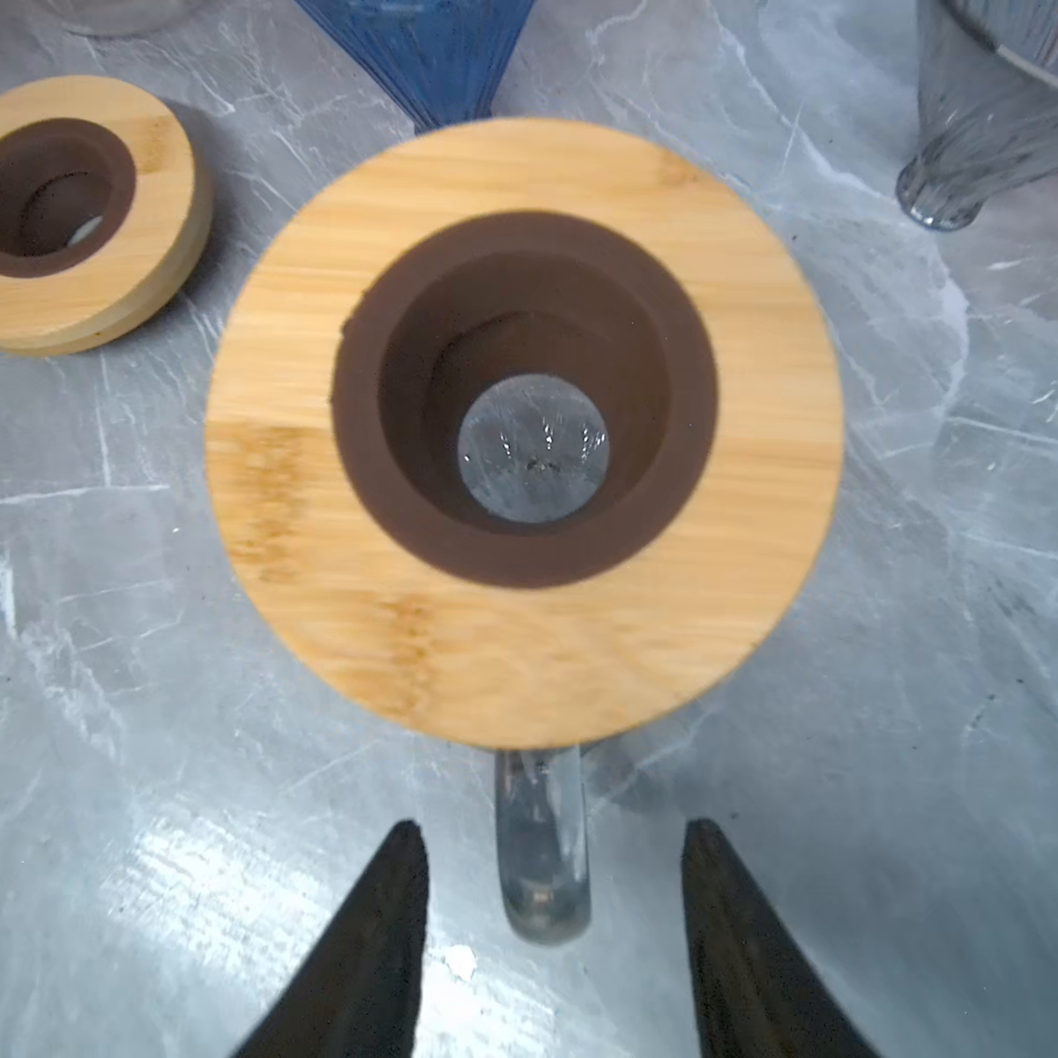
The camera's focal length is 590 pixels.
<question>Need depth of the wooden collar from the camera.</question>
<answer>The wooden collar lies at roughly 0.083 m from the camera.</answer>
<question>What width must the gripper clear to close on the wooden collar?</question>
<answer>The width across the wooden collar works out to 0.099 m.</answer>
